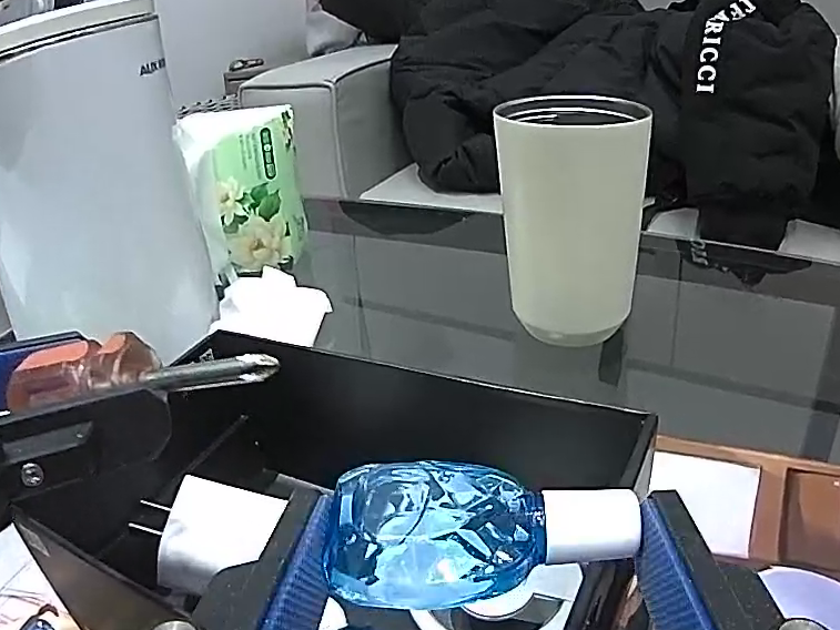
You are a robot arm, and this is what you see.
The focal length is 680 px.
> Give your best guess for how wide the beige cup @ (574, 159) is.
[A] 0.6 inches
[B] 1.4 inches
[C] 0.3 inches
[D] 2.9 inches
[D] 2.9 inches
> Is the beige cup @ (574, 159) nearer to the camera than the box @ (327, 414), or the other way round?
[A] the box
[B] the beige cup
[A] the box
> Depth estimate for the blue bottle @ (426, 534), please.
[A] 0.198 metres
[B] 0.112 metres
[B] 0.112 metres
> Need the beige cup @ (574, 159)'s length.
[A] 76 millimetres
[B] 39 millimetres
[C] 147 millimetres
[C] 147 millimetres
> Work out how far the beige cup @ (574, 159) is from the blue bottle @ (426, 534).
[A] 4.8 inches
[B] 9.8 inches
[B] 9.8 inches
